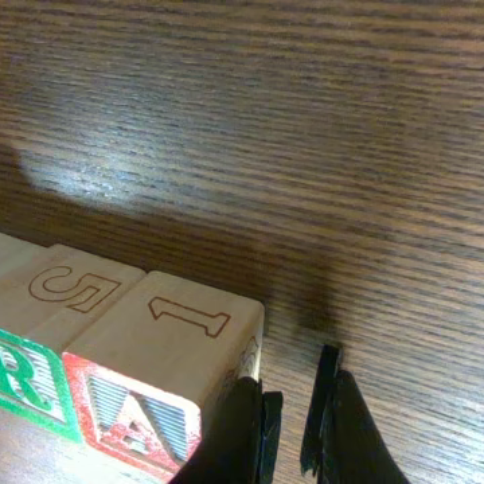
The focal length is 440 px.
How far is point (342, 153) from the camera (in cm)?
7.7
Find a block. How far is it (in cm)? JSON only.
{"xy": [156, 360], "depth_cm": 8.1}
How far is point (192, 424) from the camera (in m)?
0.078
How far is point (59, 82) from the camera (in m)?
0.092
